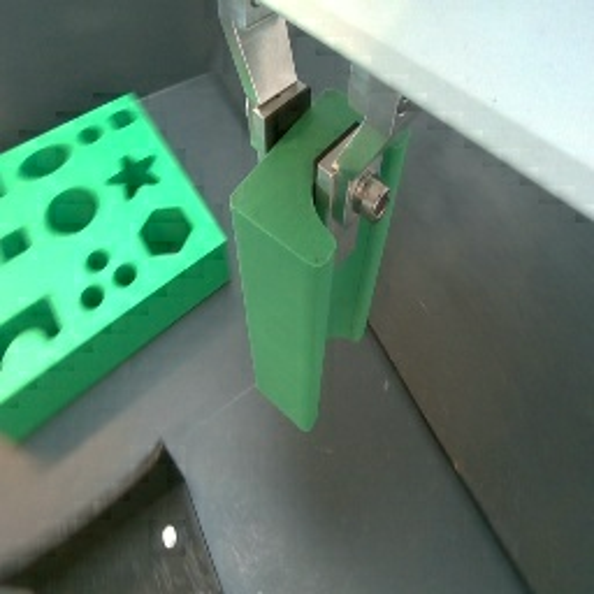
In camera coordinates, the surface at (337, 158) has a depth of 4in.
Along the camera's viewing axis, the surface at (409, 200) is 14in out.
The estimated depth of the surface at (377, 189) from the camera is 4in.
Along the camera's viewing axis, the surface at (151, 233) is 15in out.
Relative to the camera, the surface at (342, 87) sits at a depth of 16in.
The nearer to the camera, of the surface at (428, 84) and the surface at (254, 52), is the surface at (428, 84).
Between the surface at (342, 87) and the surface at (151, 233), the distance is 10in.
